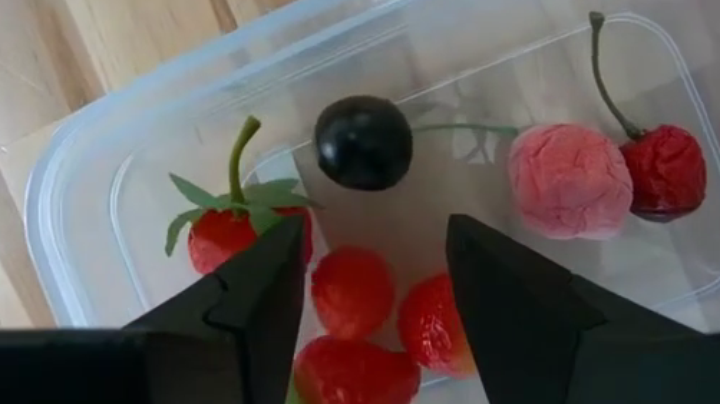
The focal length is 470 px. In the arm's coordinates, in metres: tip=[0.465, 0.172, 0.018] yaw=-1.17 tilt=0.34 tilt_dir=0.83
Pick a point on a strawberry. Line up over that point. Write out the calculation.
Strawberry: pixel (350, 277)
Where the gripper would land: (392, 218)
Gap right in the picture ~ -0.011 m
Gap up in the picture ~ -0.013 m
Picture right, in the arm's axes = (cos(yaw), sin(yaw)) = (cos(-1.17), sin(-1.17)) = (0.390, -0.921)
Picture up, in the arm's axes = (-sin(yaw), cos(yaw)) = (0.921, 0.390)
Move = gap right * picture right + gap up * picture up = -0.011 * (0.390, -0.921) + (-0.013) * (0.921, 0.390) = (-0.016, 0.005) m
New position = tip + move = (0.465, 0.172) + (-0.016, 0.005) = (0.449, 0.177) m
Distance to move = sqrt((-0.016)**2 + 0.005**2) = 0.017 m
Lined up before moving (within 0.02 m)? 0.017 < 0.02, so yes
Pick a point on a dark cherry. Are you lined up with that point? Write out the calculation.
Dark cherry: pixel (363, 136)
Where the gripper would land: (392, 218)
Gap right in the picture ~ -0.007 m
Gap up in the picture ~ 0.025 m
Picture right, in the arm's axes = (cos(yaw), sin(yaw)) = (cos(-1.17), sin(-1.17)) = (0.390, -0.921)
Picture up, in the arm's axes = (-sin(yaw), cos(yaw)) = (0.921, 0.390)
Move = gap right * picture right + gap up * picture up = -0.007 * (0.390, -0.921) + 0.025 * (0.921, 0.390) = (0.020, 0.016) m
New position = tip + move = (0.465, 0.172) + (0.020, 0.016) = (0.485, 0.188) m
Distance to move = sqrt(0.020**2 + 0.016**2) = 0.026 m
Lined up (within 0.02 m)? 0.026 >= 0.02, so no
